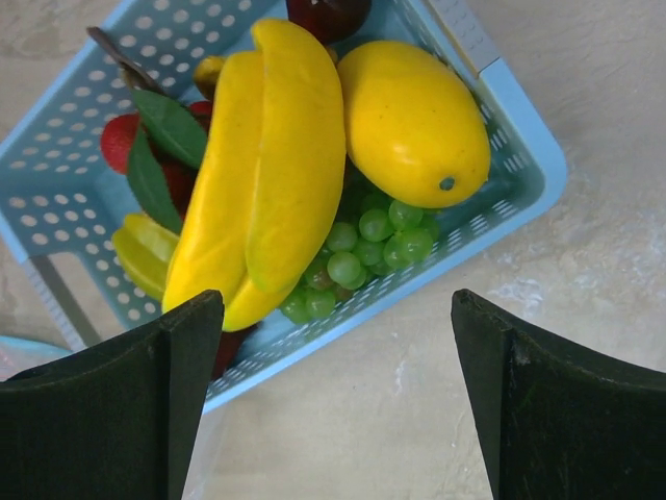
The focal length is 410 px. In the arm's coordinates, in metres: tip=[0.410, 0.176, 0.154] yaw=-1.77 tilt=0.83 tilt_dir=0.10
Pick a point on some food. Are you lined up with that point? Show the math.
Food: pixel (417, 138)
Going straight down, the gripper lands at: (386, 266)
Error right in the image ≈ 0.023 m
Error up in the image ≈ 0.063 m
Image right, in the arm's axes = (cos(yaw), sin(yaw)) = (cos(-1.77), sin(-1.77)) = (-0.198, -0.980)
Image up, in the arm's axes = (-sin(yaw), cos(yaw)) = (0.980, -0.198)
Move = error right × image right + error up × image up = 0.023 × (-0.198, -0.980) + 0.063 × (0.980, -0.198) = (0.057, -0.035) m
Goal = tip + move = (0.410, 0.176) + (0.057, -0.035) = (0.467, 0.141) m
Distance to move = √(0.057² + (-0.035)²) = 0.067 m
Lined up (within 0.02 m)? 0.067 ≥ 0.02, so no
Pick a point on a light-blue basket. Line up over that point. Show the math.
Light-blue basket: pixel (63, 202)
Going straight down, the gripper lands at: (386, 266)
Error right in the image ≈ -0.243 m
Error up in the image ≈ 0.039 m
Image right, in the arm's axes = (cos(yaw), sin(yaw)) = (cos(-1.77), sin(-1.77)) = (-0.198, -0.980)
Image up, in the arm's axes = (-sin(yaw), cos(yaw)) = (0.980, -0.198)
Move = error right × image right + error up × image up = -0.243 × (-0.198, -0.980) + 0.039 × (0.980, -0.198) = (0.086, 0.230) m
Goal = tip + move = (0.410, 0.176) + (0.086, 0.230) = (0.496, 0.406) m
Distance to move = √(0.086² + 0.230²) = 0.246 m
Already lined up (within 0.02 m)? 0.246 ≥ 0.02, so no
